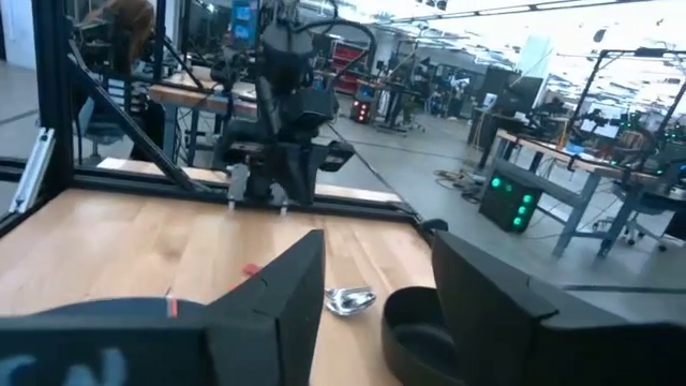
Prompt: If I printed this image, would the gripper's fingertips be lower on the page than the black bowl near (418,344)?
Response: No.

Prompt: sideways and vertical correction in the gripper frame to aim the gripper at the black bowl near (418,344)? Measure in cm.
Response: 9.3 centimetres right, then 30.1 centimetres down.

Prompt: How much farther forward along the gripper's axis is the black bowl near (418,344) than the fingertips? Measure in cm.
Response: 26.3 centimetres.

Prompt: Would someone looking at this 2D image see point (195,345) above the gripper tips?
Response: No.

